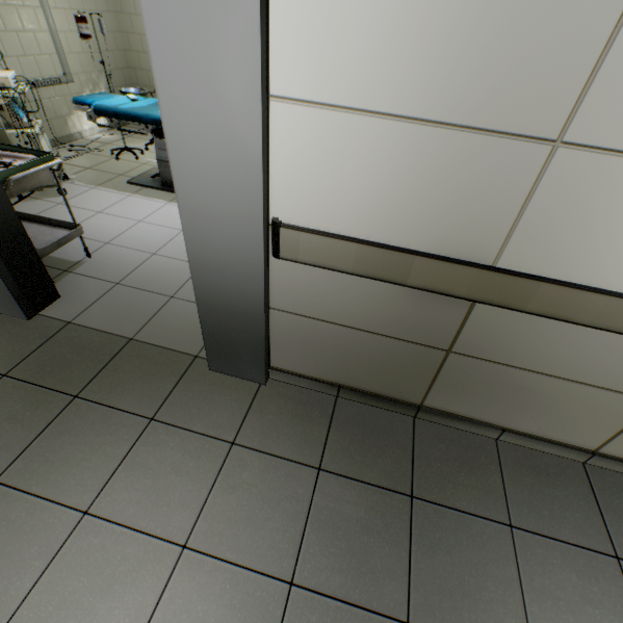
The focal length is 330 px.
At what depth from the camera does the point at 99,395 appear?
80.5 inches

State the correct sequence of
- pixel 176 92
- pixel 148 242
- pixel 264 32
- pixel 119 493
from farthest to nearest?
pixel 148 242 > pixel 119 493 > pixel 176 92 > pixel 264 32

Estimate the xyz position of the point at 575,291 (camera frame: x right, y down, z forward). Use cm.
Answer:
(104, -8, 128)

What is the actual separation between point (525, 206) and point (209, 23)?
3.99 ft

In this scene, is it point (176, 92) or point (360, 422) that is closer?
point (176, 92)

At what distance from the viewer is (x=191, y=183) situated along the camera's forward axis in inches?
54.9

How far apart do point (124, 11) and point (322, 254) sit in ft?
22.6

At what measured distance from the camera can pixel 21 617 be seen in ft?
4.33

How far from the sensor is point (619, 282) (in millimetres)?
1263

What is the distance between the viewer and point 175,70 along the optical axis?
3.72ft

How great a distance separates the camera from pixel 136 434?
1.89 metres

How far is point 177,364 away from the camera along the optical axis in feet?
7.42

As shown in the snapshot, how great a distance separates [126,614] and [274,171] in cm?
185

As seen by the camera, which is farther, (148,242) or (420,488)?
(148,242)

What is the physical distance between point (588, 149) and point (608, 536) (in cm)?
188

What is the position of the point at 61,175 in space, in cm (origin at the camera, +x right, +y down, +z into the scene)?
(-297, -162, 401)

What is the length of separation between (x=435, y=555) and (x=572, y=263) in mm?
1426

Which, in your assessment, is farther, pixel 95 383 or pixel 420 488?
pixel 95 383

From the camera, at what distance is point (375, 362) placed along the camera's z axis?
1.90m

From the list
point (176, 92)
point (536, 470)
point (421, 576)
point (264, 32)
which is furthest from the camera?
point (536, 470)

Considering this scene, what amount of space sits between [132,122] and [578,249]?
13.9ft

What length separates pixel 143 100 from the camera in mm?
4029

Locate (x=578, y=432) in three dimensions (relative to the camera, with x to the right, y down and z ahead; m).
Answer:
(1.49, 0.67, 1.83)
